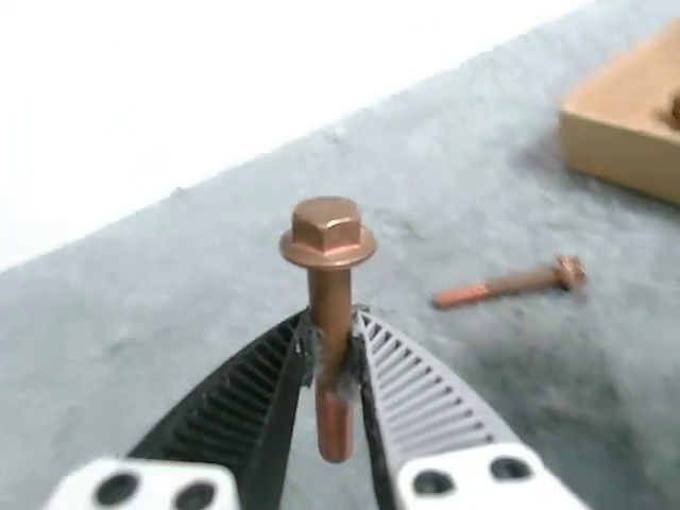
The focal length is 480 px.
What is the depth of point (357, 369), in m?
0.11
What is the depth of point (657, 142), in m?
0.24
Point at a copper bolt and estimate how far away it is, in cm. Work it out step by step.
Position in the image: (567, 273)
Edges: (440, 291), (583, 270)
Size in pixels = √((583 - 440)² + (291 - 270)²) = 145 px
Real size ≈ 7.1 cm
Distance = focal length × real size / size in pixels = 480 × 7.1 / 145 = 23.5 cm
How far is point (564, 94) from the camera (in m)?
0.38
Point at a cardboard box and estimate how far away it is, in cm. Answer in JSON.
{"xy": [619, 132], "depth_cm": 25.8}
